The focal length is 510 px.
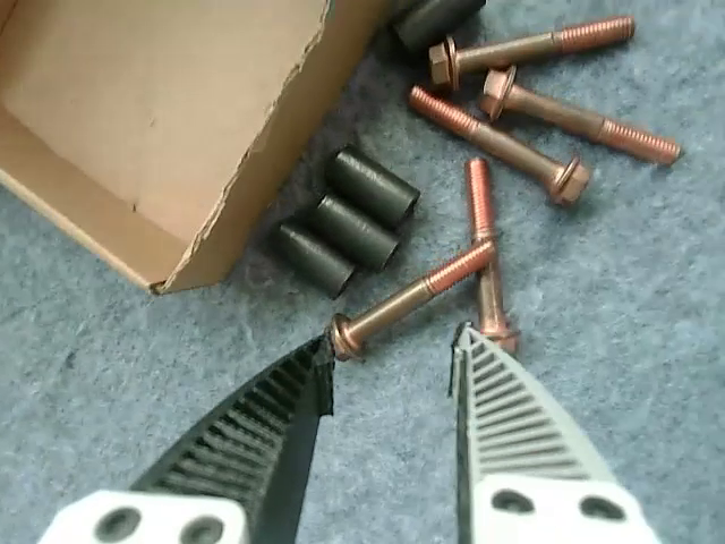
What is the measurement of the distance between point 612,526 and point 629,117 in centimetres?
16.7

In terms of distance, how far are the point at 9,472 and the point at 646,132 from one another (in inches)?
12.55

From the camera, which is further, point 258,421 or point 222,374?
point 222,374

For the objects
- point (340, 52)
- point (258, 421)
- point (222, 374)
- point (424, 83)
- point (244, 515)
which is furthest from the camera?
point (222, 374)

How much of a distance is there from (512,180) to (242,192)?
0.103m

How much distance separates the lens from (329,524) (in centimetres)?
22.0

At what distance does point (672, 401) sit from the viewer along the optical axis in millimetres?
194

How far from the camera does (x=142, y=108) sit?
22.5 centimetres

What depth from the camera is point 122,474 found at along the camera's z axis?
236mm

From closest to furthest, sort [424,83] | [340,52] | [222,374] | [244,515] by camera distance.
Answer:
[244,515] → [340,52] → [424,83] → [222,374]

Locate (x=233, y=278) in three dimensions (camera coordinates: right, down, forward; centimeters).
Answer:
(-5.6, 0.3, 22.3)

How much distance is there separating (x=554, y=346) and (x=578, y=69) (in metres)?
0.106

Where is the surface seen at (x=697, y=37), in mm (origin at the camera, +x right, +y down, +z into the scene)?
(123, -86, 187)

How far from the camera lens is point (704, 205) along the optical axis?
0.189 meters

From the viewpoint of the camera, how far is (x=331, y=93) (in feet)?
0.650

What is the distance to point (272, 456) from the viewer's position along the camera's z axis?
89 millimetres

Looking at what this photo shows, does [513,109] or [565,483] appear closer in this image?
[565,483]

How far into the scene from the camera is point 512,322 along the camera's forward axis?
20.2 cm

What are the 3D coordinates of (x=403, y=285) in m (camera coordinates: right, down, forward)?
(0.017, 0.006, 0.210)

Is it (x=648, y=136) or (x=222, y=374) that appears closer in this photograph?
(x=648, y=136)

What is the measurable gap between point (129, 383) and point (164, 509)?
0.179 meters

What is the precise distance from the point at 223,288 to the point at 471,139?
12.1cm

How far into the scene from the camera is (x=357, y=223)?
199 millimetres
